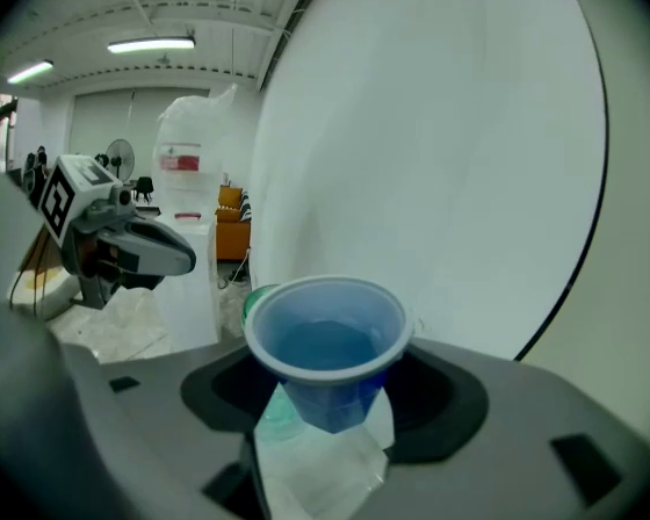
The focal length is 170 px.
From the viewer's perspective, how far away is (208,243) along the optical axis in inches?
25.29

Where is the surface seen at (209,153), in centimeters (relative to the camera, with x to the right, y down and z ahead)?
(-44.5, -39.8, 53.0)

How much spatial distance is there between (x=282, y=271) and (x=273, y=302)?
1.587 feet

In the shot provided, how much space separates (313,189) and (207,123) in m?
0.54

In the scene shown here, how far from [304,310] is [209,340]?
1.10 m

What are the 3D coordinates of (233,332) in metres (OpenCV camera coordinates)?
(-0.608, 0.494, 1.069)

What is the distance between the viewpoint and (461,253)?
0.366 feet

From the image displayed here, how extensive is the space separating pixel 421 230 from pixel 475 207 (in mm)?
50

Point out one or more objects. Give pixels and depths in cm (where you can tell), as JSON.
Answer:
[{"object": "blue cup", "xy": [326, 347], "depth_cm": 10.9}, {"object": "ceiling strip lights", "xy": [147, 42]}, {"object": "fan", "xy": [121, 161]}]

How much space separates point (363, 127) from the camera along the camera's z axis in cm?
20.2

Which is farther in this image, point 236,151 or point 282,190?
point 236,151

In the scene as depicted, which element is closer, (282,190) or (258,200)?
(282,190)

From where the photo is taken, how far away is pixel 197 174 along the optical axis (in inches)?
21.04

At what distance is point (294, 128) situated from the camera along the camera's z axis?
505 millimetres

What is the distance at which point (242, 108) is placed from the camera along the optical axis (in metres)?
2.60

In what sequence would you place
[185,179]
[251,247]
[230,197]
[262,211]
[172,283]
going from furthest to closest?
[230,197] → [251,247] → [262,211] → [172,283] → [185,179]

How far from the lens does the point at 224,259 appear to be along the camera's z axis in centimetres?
164.0

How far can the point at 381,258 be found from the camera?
18.8cm
